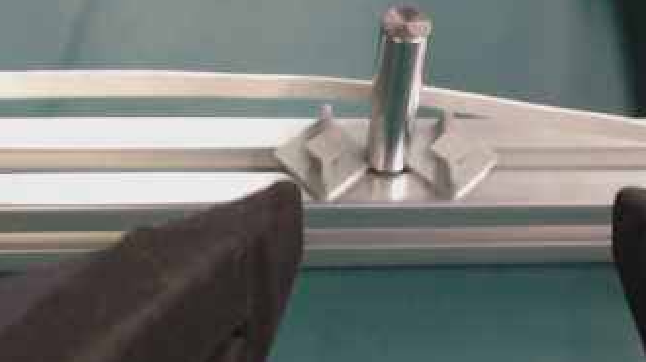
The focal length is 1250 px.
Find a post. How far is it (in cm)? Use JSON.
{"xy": [406, 30], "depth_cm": 29.0}
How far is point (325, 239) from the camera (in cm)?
33.4
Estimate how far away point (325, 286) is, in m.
0.343
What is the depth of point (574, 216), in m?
0.339
